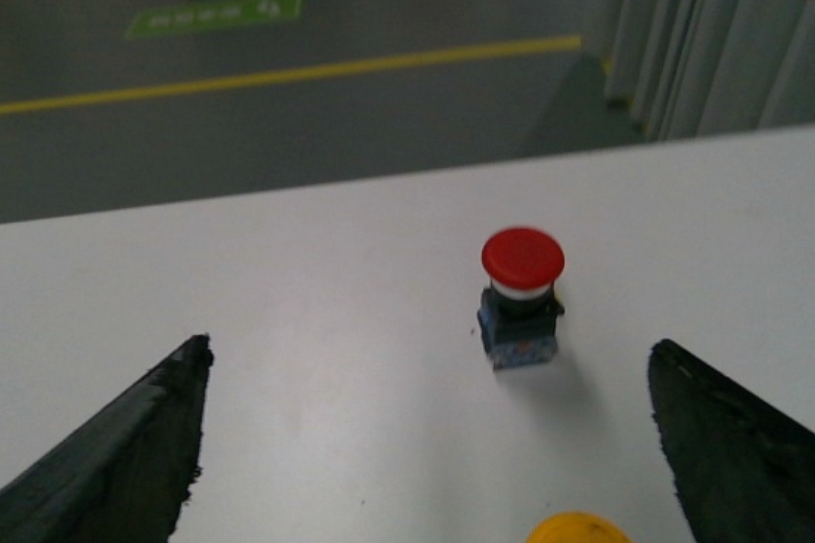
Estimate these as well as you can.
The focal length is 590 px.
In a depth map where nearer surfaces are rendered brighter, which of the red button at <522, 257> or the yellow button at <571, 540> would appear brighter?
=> the yellow button
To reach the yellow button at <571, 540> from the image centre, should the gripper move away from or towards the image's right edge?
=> towards
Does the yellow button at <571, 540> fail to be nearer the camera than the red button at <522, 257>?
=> no
